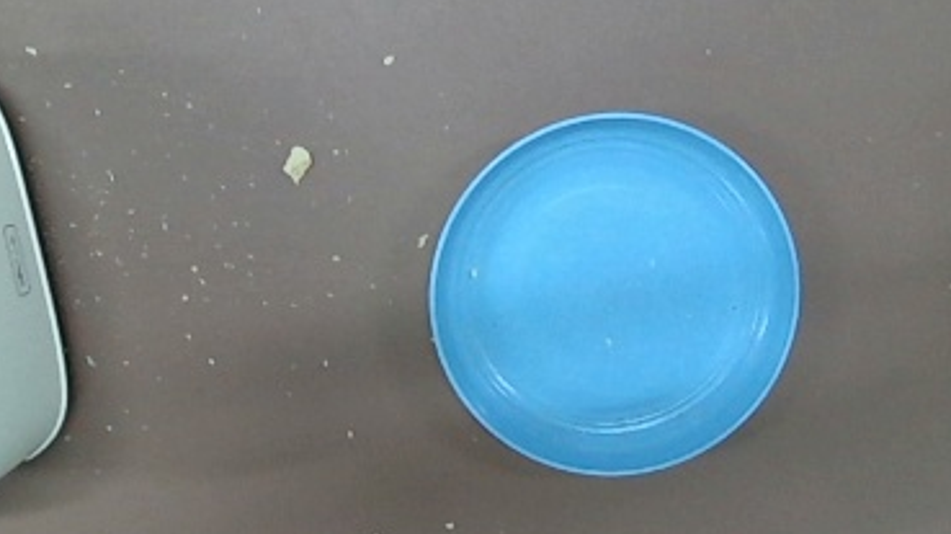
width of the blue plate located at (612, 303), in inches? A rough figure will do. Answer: 8
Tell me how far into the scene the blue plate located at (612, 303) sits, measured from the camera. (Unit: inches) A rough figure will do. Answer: 22
